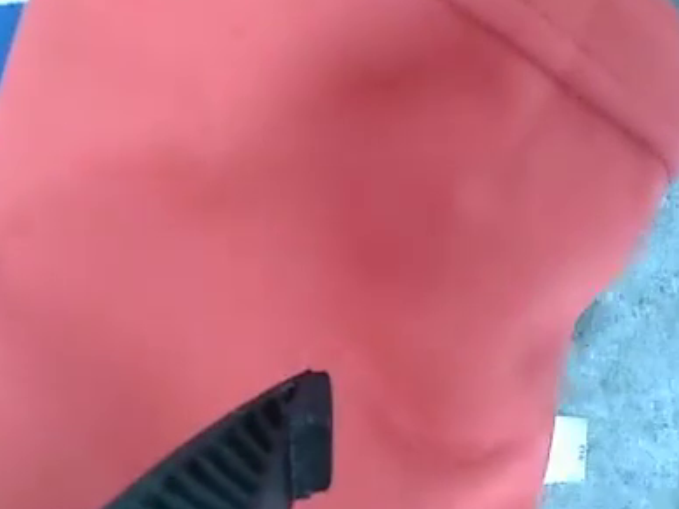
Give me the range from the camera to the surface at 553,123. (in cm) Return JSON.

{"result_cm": 16.4}

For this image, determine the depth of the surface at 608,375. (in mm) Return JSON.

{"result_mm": 215}

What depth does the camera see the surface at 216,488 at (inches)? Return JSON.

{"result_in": 4.0}

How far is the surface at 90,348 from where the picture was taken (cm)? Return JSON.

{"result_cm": 16.8}

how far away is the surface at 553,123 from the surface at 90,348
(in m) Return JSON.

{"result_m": 0.108}

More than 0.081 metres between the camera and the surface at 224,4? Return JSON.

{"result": true}

